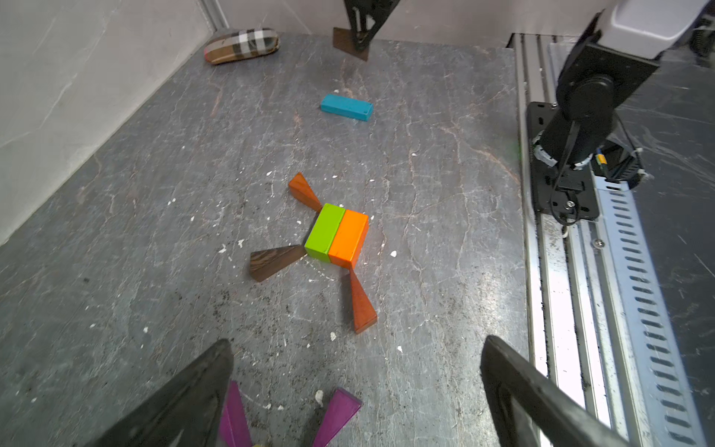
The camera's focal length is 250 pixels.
> side-to-side offset of the dark wedge at <272, 262> from fingertips
[a] right: 9.7 cm
[b] left: 9.7 cm
[b] left: 9.7 cm
> How much left-right adjustment before the fingers are lined up with the green block at <324, 231>?
[a] left: 3.9 cm
[b] right: 3.9 cm
[a] left: 3.9 cm
> how far forward must the claw go to be level with the dark wedge at <272, 262>
[a] 17.1 cm
[b] 12.0 cm
[c] 24.3 cm
[d] 8.5 cm
[a] 17.1 cm
> How far forward is the green block at <324, 231>, measured from the fingertips along where the gripper points?
[a] 19.5 cm
[b] 4.1 cm
[c] 8.9 cm
[a] 19.5 cm
